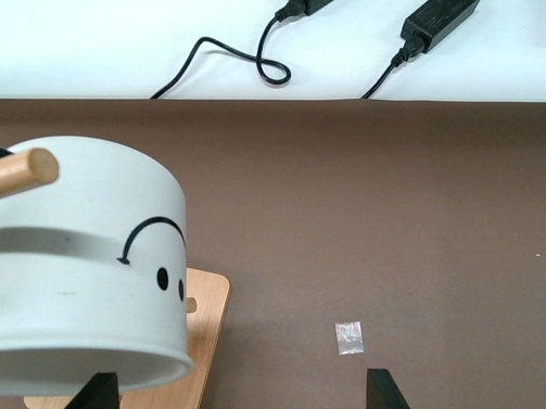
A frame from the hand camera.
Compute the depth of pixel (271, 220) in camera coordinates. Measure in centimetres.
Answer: Its depth is about 45.5 cm.
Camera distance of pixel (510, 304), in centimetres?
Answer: About 41.2 cm from the camera.
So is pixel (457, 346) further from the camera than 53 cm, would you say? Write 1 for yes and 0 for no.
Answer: 0
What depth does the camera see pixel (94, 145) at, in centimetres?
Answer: Looks like 16.6 cm.
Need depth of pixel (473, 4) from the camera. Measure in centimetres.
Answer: About 56.5 cm.
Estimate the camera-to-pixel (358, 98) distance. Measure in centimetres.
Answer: The camera is 53.4 cm from pixel (358, 98).
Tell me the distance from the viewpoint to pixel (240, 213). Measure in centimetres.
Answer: About 45.9 cm.
